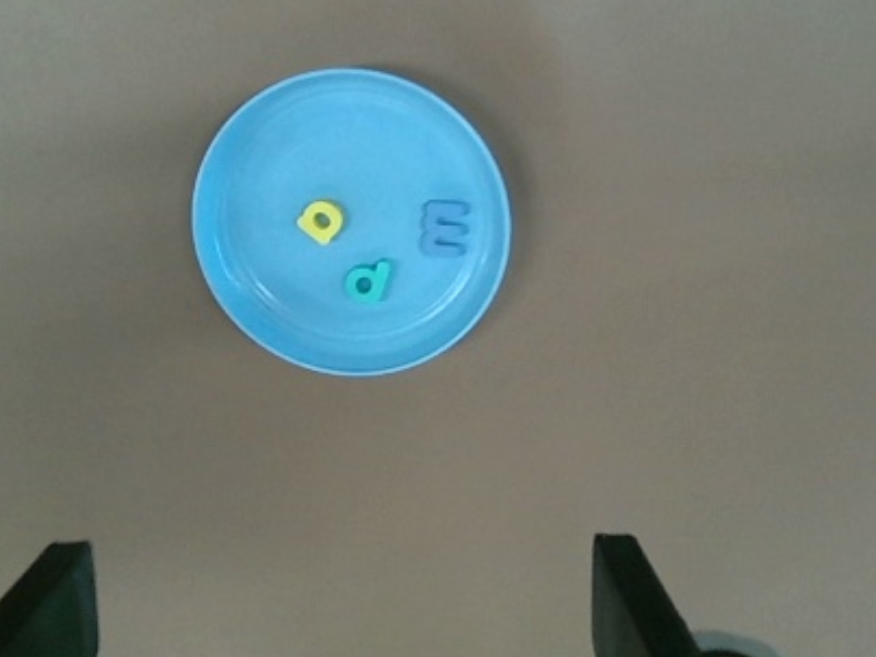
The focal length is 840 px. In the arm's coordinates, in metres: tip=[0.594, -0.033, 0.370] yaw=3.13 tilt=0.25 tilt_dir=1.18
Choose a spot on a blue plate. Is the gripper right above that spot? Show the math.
Blue plate: at (348, 198)
Where the gripper would land: (439, 145)
Offset right in the picture ≈ -0.058 m
Offset up in the picture ≈ -0.034 m
Picture right, in the arm's axes = (cos(yaw), sin(yaw)) = (cos(3.13), sin(3.13)) = (-1.000, 0.012)
Picture up, in the arm's axes = (-sin(yaw), cos(yaw)) = (-0.012, -1.000)
Move = offset right · picture right + offset up · picture up = -0.058 · (-1.000, 0.012) + (-0.034) · (-0.012, -1.000) = (0.058, 0.033) m
New position = tip + move = (0.594, -0.033) + (0.058, 0.033) = (0.652, 0.000) m
Length of the move = √(0.058² + 0.033²) = 0.067 m
Lined up (within 0.02 m)? 0.067 ≥ 0.02, so no
